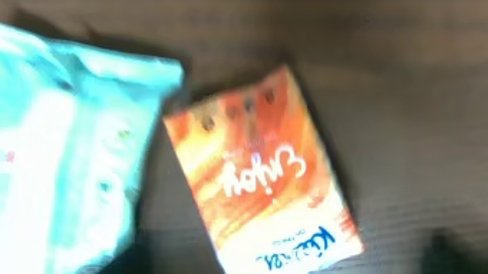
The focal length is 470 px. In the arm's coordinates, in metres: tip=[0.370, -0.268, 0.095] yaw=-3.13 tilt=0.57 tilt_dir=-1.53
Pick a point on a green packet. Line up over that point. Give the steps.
Green packet: at (65, 96)
Spot straight below the gripper: (288, 206)
Gap right in the image ~ -0.089 m
Gap up in the image ~ 0.040 m
Image right, in the arm's axes = (cos(yaw), sin(yaw)) = (cos(-3.13), sin(-3.13)) = (-1.000, -0.012)
Image up, in the arm's axes = (-sin(yaw), cos(yaw)) = (0.012, -1.000)
Move = gap right * image right + gap up * image up = -0.089 * (-1.000, -0.012) + 0.040 * (0.012, -1.000) = (0.089, -0.039) m
New position = tip + move = (0.370, -0.268) + (0.089, -0.039) = (0.459, -0.307) m
Length of the move = sqrt(0.089**2 + (-0.039)**2) = 0.097 m
Already lined up (within 0.02 m)? 0.097 >= 0.02, so no
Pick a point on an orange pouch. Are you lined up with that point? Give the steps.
Orange pouch: at (250, 151)
Spot straight below the gripper: (288, 206)
Gap right in the image ~ -0.014 m
Gap up in the image ~ 0.019 m
Image right, in the arm's axes = (cos(yaw), sin(yaw)) = (cos(-3.13), sin(-3.13)) = (-1.000, -0.012)
Image up, in the arm's axes = (-sin(yaw), cos(yaw)) = (0.012, -1.000)
Move = gap right * image right + gap up * image up = -0.014 * (-1.000, -0.012) + 0.019 * (0.012, -1.000) = (0.014, -0.019) m
New position = tip + move = (0.370, -0.268) + (0.014, -0.019) = (0.384, -0.287) m
Length of the move = sqrt(0.014**2 + (-0.019)**2) = 0.024 m
Lined up (within 0.02 m)? 0.024 >= 0.02, so no
